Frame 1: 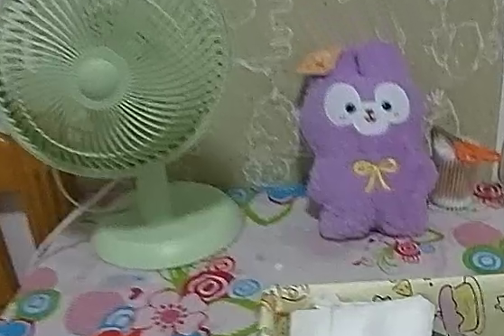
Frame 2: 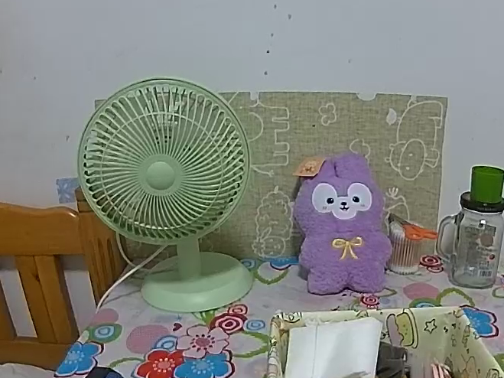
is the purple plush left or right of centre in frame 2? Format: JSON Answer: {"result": "right"}
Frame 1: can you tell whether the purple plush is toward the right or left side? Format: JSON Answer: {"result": "right"}
